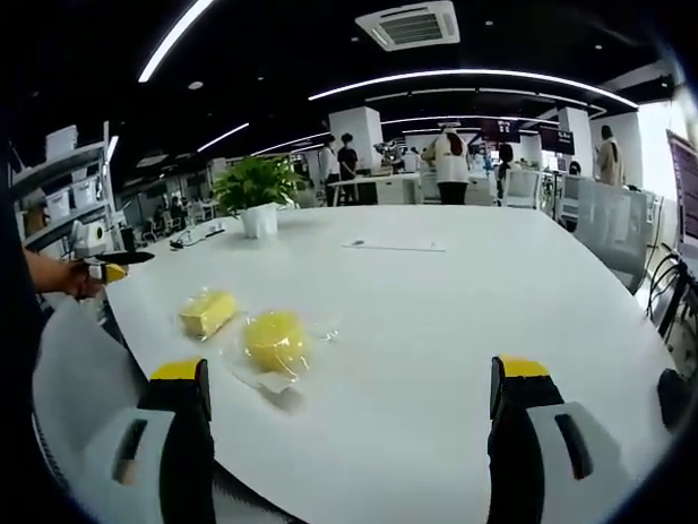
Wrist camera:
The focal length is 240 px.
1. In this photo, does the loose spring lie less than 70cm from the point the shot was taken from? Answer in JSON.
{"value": null}
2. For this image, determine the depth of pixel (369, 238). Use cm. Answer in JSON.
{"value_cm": 70.2}
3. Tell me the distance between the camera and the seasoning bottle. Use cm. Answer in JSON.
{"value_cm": null}
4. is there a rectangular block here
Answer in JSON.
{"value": true}
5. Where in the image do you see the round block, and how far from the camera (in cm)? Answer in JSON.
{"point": [276, 340], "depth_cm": 25.9}
